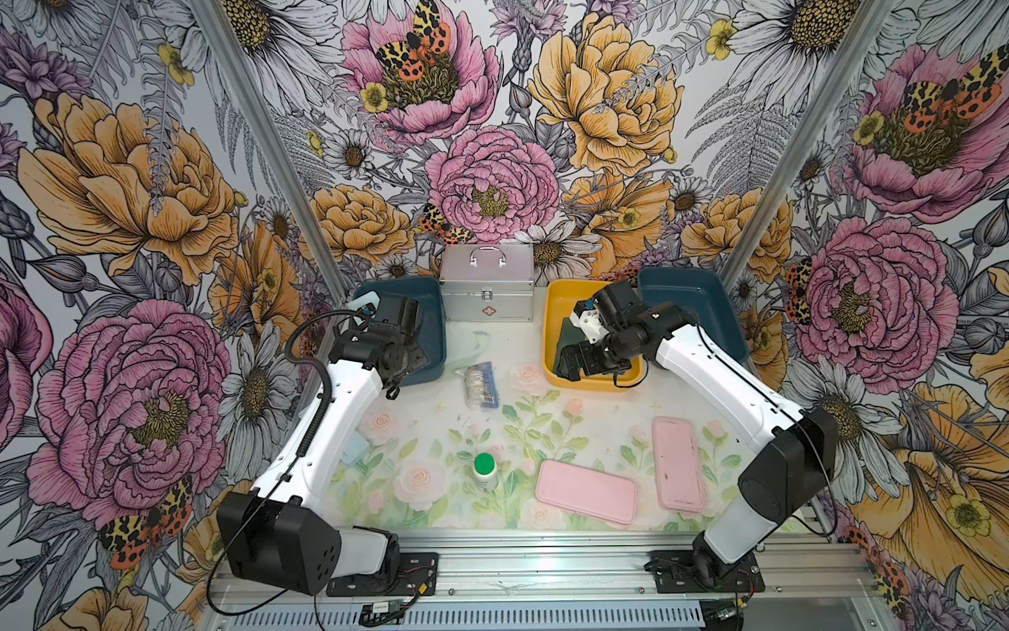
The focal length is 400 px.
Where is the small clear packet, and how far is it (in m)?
(480, 390), 0.984 m
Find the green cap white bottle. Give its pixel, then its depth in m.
(485, 467), 0.791 m
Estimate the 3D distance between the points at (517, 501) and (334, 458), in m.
0.487
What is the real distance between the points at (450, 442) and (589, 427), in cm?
33.1
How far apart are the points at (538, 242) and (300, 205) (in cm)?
63.1
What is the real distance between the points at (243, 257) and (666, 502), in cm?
101.0
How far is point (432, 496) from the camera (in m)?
0.847
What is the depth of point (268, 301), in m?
0.912
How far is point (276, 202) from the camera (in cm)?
94.7
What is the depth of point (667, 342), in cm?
55.6
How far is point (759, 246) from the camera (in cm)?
110.1
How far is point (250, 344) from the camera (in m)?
0.853
